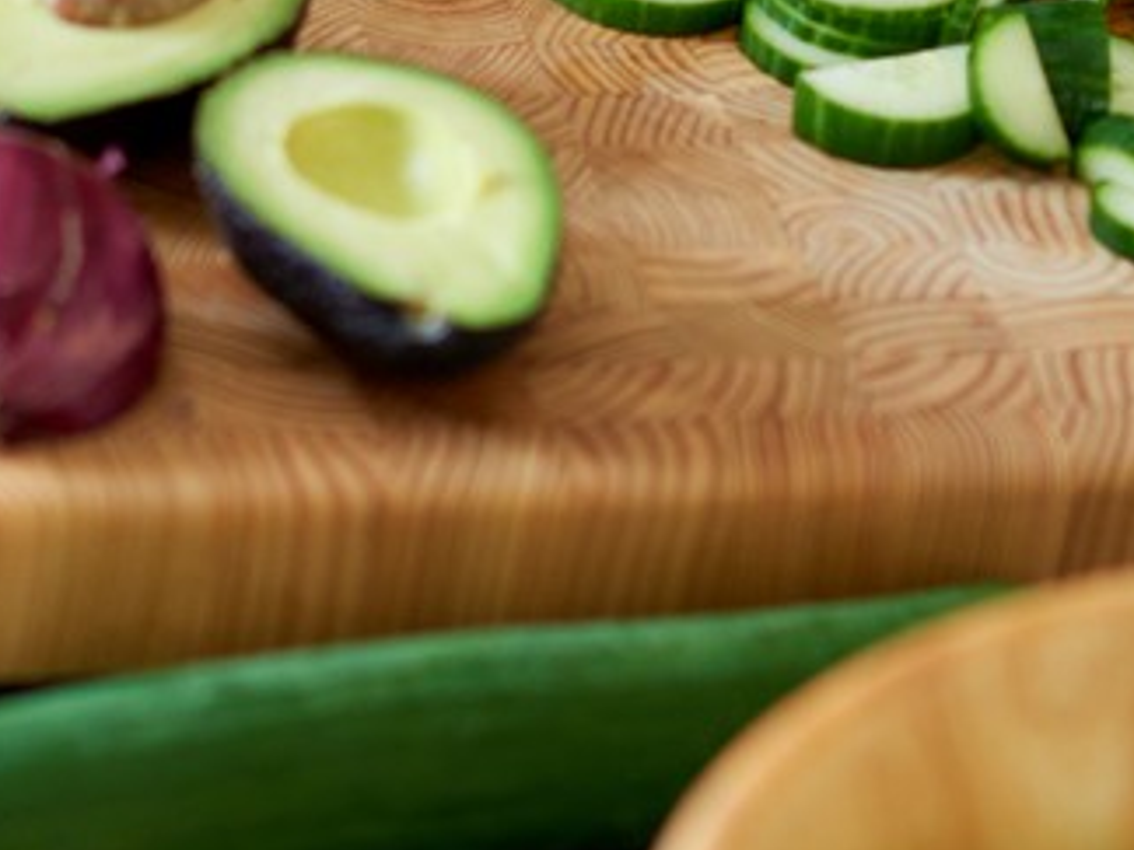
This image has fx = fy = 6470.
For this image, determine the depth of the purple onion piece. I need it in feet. 4.1 ft
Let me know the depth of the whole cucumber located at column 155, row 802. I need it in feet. 3.8 ft
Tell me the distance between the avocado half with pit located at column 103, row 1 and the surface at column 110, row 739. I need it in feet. 0.7 ft
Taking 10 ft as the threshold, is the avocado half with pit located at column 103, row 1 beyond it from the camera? no
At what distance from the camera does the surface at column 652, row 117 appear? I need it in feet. 4.6 ft
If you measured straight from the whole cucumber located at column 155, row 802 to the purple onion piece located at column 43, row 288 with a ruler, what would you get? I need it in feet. 0.4 ft
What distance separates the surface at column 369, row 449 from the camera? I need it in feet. 4.2 ft
